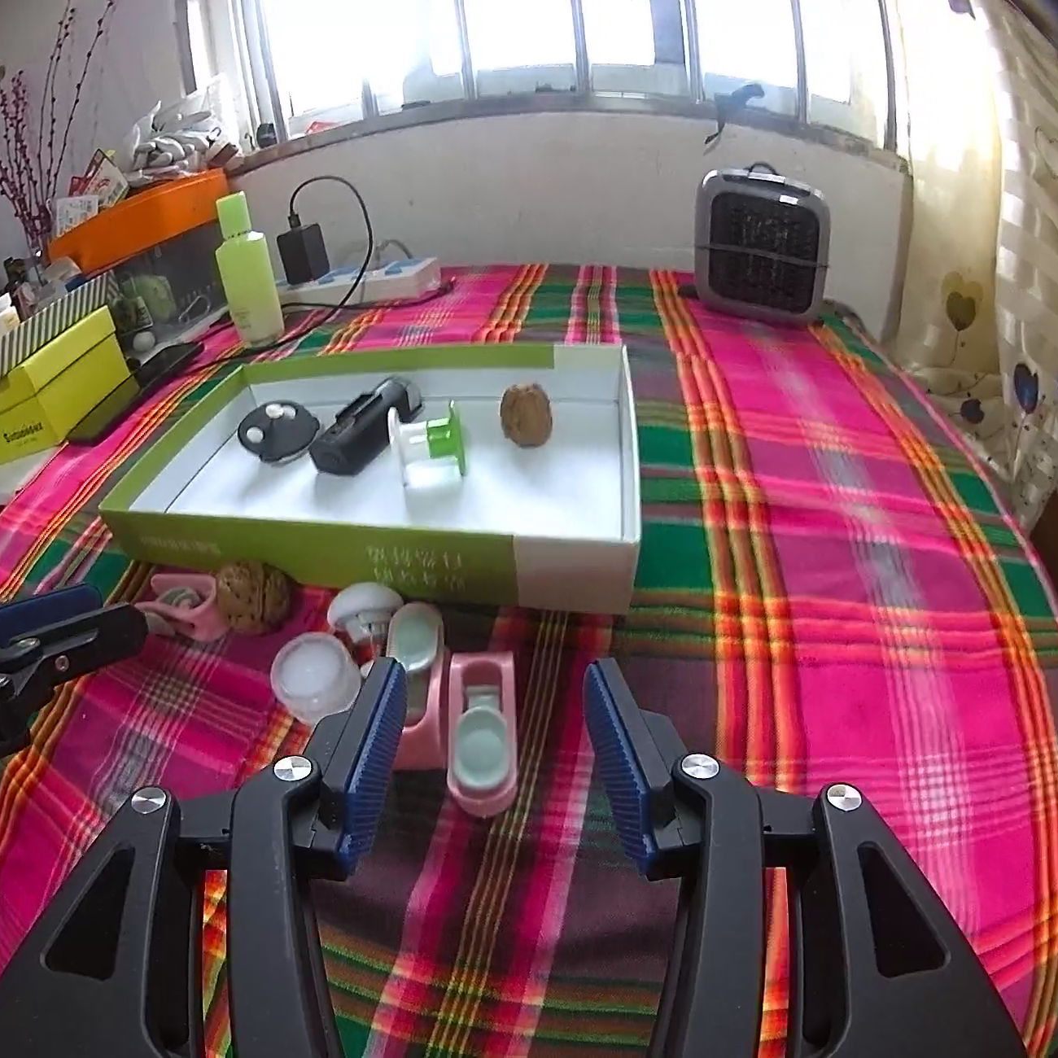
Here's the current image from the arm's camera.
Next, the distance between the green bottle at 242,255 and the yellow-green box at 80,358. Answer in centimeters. 22.1cm
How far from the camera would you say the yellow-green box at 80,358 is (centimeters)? 36.9cm
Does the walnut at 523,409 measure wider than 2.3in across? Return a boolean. false
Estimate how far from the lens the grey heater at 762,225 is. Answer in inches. 11.7in
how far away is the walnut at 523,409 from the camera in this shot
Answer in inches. 8.7in
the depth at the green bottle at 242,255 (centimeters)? 35.4cm
